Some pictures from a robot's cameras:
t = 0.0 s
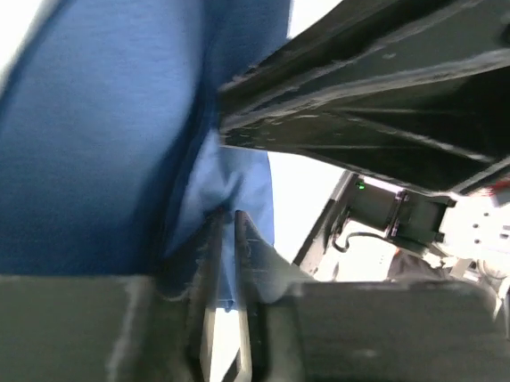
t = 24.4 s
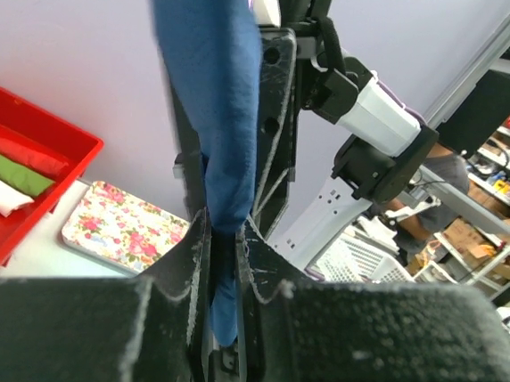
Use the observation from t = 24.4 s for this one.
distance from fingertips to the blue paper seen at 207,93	6.3 cm.
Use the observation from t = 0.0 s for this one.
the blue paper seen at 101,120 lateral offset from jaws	Left: 2.7 cm.
